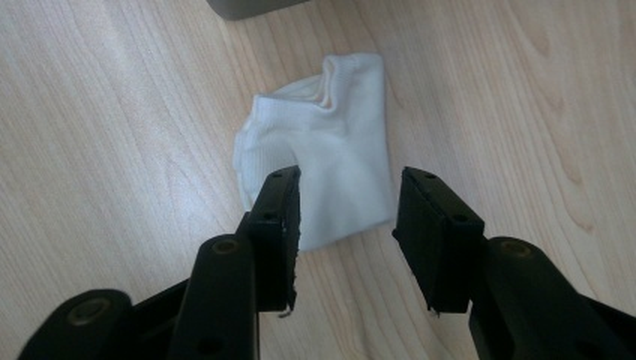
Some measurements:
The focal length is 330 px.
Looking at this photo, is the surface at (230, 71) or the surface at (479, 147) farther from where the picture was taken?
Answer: The surface at (479, 147)
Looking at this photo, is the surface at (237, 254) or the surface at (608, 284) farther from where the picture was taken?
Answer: The surface at (608, 284)
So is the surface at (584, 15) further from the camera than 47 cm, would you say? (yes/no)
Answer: No
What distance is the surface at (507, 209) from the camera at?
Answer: Around 20.5 cm
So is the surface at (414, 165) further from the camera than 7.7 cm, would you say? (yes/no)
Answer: Yes
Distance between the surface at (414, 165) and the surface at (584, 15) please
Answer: Around 13.7 cm
